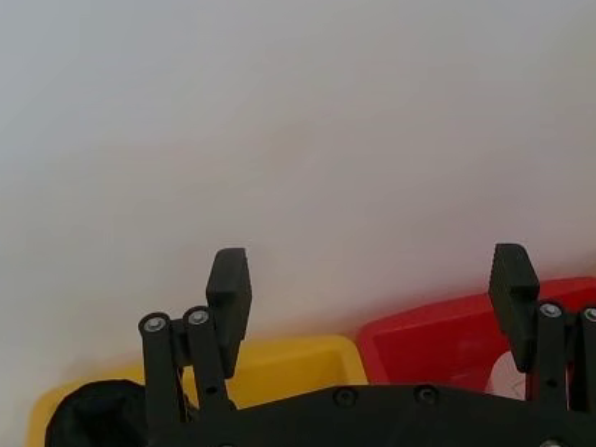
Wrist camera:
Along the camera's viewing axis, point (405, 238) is 34.3 centimeters out.
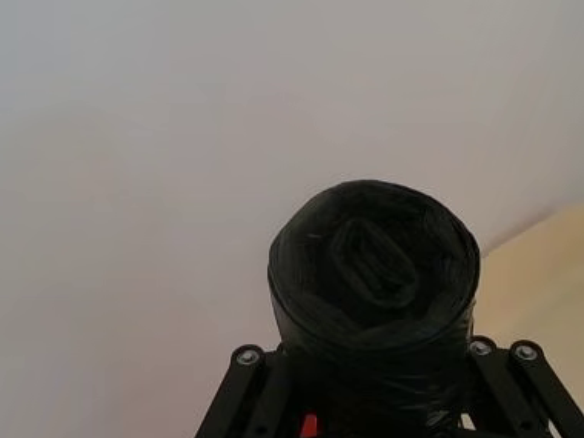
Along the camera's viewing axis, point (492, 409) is 13.8 centimeters out.
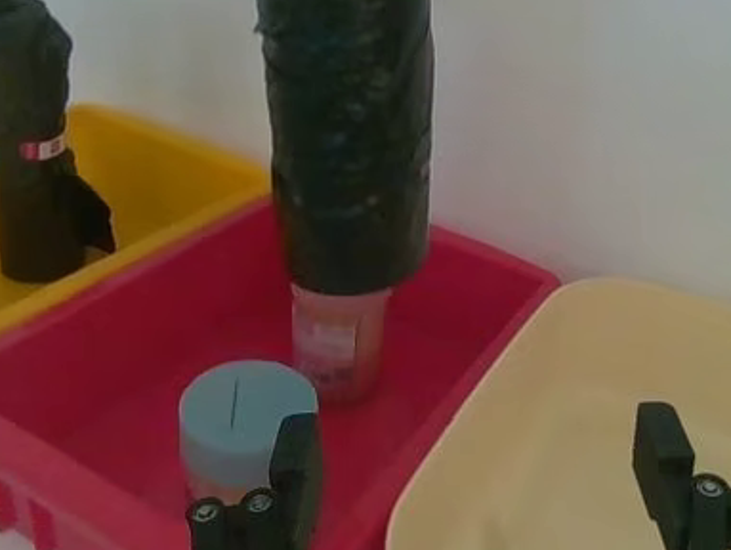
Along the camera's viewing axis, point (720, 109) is 35.7 centimeters out.
